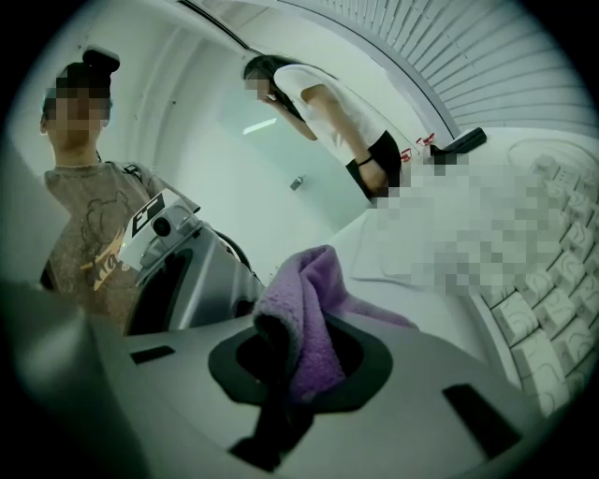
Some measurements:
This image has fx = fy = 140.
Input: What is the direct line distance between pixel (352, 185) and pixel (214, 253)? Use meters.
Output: 1.220
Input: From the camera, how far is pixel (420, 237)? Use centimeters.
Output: 13.7
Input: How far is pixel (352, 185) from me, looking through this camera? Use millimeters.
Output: 1108
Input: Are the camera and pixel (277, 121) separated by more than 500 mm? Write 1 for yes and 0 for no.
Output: 1
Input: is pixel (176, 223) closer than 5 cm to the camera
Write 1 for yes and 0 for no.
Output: 0
